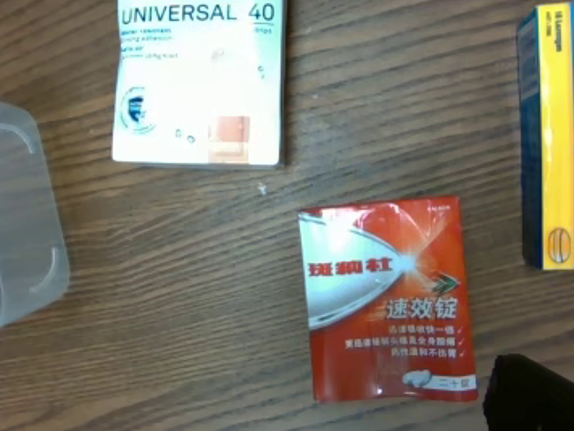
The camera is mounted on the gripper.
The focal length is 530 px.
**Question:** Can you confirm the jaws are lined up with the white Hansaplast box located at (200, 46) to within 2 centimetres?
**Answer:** no

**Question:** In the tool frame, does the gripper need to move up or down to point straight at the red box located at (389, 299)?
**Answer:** down

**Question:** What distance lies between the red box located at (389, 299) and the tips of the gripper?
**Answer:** 15.1 centimetres

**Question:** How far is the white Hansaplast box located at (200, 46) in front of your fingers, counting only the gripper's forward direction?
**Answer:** 17.0 centimetres

